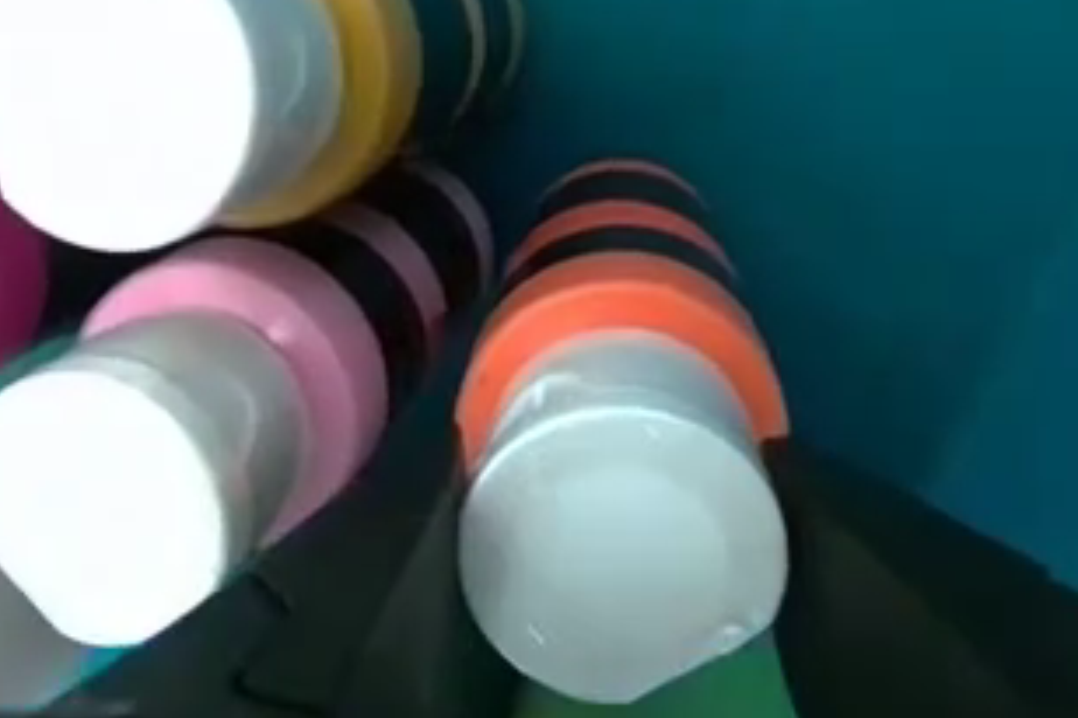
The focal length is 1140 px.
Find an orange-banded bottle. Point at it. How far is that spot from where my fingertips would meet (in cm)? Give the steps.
Where the fingertips would meet: at (615, 479), depth ~ 11.0 cm
Orange-banded bottle: at (621, 411), depth ~ 8.9 cm
Ahead = object depth - fingertip depth = 8.9 - 11.0 = -2.1 cm
Right of the fingertips ~ -0.1 cm
Down from the fingertips ~ -0.9 cm
Distance = sqrt(ahead**2 + right**2 + down**2) = sqrt((-2.1)**2 + (-0.1)**2 + (-0.9)**2) = 2.3 cm
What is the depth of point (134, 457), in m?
0.096
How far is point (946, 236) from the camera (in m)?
0.178
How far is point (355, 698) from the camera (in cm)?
6.3
